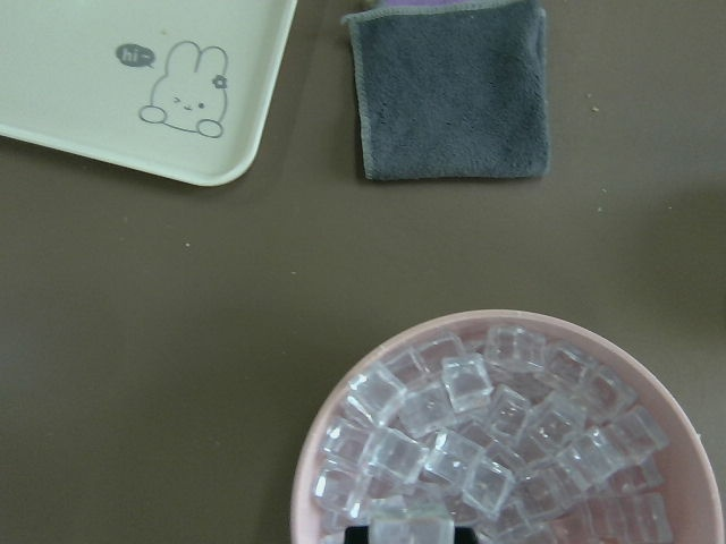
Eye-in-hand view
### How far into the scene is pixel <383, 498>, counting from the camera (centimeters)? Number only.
28.5

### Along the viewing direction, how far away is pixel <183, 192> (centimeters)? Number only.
36.0

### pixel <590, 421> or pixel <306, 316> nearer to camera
pixel <590, 421>

